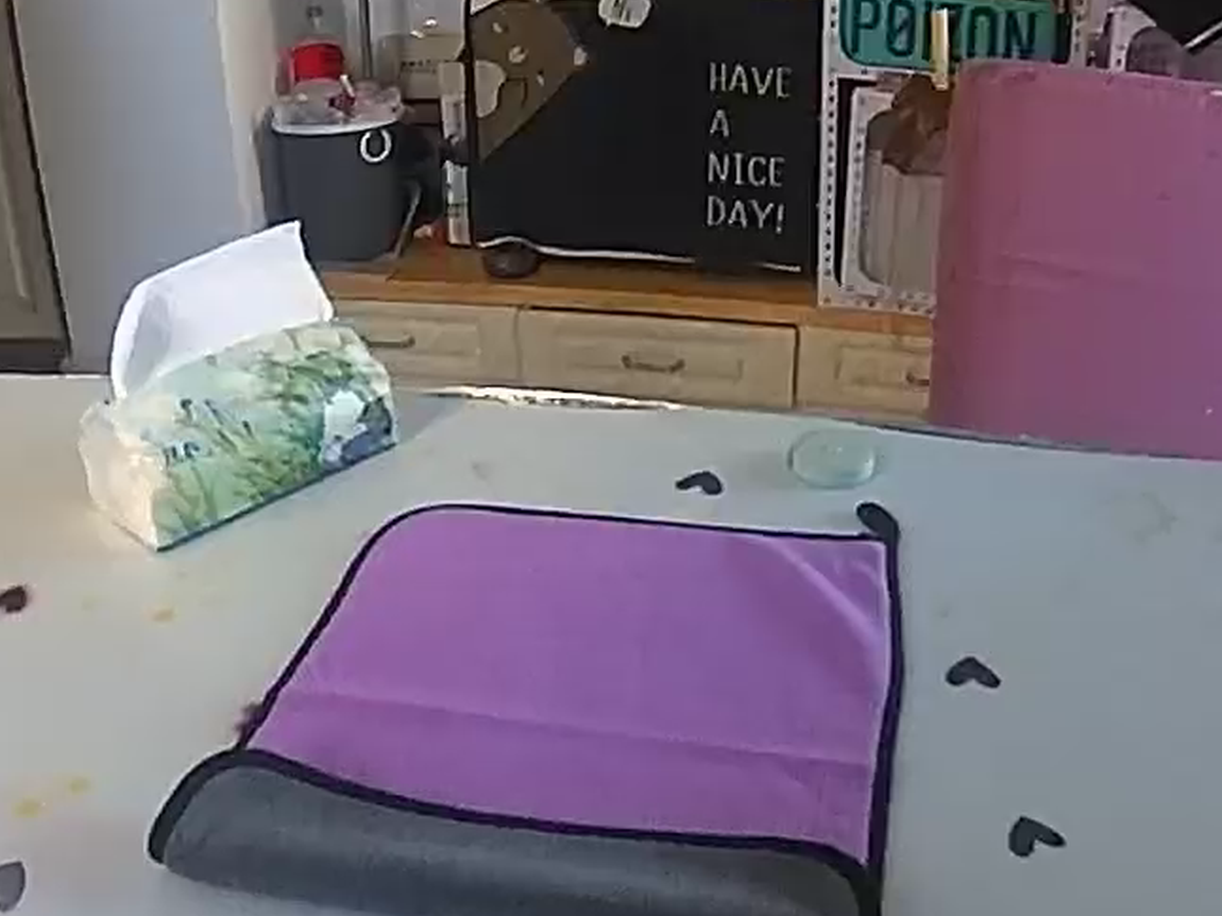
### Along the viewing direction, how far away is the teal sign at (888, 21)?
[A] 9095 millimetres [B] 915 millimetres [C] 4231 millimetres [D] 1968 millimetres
D

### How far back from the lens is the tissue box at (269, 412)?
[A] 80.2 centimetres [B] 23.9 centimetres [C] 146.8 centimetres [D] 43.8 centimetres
A

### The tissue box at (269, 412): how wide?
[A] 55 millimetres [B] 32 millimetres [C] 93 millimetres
C

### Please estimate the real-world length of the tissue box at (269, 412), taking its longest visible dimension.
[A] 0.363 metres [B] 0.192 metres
B

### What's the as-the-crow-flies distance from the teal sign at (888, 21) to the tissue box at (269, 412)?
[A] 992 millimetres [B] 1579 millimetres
B

